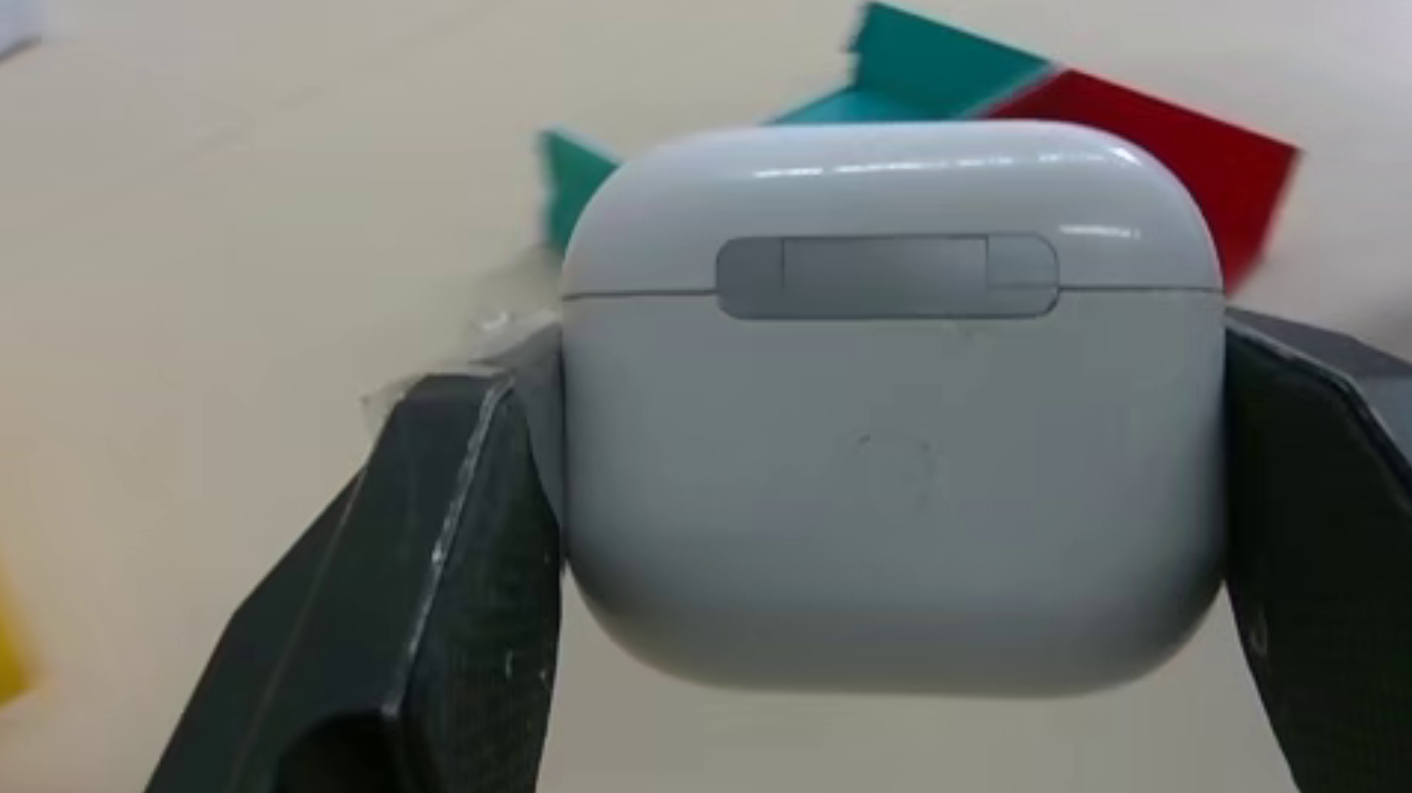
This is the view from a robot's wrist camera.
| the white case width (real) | 50 millimeters |
